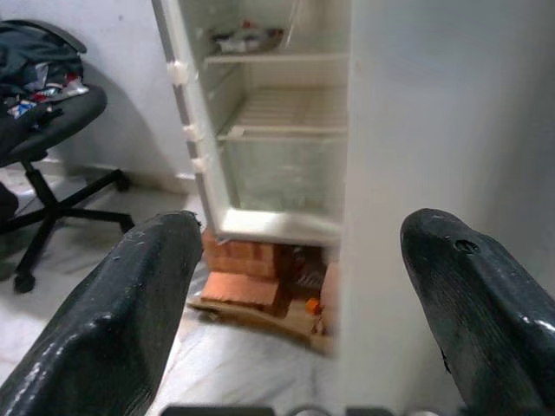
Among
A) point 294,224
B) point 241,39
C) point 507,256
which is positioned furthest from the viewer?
point 294,224

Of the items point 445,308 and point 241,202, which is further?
point 241,202

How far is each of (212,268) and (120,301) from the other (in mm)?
999

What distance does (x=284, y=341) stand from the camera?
3.002ft

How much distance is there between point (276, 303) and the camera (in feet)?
3.129

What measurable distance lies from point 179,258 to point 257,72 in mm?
967

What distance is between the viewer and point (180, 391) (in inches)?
33.07

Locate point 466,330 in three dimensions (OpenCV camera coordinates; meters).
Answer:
(0.038, 0.025, 0.071)

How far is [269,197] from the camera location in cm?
93.2

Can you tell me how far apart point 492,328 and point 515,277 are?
10 mm

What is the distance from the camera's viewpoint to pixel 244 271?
1008 millimetres

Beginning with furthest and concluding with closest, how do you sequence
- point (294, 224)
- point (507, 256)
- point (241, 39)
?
point (294, 224) > point (241, 39) > point (507, 256)

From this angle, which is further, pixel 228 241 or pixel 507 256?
pixel 228 241

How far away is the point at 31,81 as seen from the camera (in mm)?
1015

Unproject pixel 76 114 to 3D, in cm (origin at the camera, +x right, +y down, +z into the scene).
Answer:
(-59.9, -27.3, 103.7)

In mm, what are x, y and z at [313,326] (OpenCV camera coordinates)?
(89, 313, 926)

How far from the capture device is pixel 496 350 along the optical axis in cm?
6.3

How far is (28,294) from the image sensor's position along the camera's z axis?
3.590 feet

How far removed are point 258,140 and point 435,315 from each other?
2.548 feet

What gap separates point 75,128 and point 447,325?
118.0 centimetres

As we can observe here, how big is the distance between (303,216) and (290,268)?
0.677 feet

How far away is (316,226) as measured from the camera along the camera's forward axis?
896mm

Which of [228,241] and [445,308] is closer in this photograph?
[445,308]
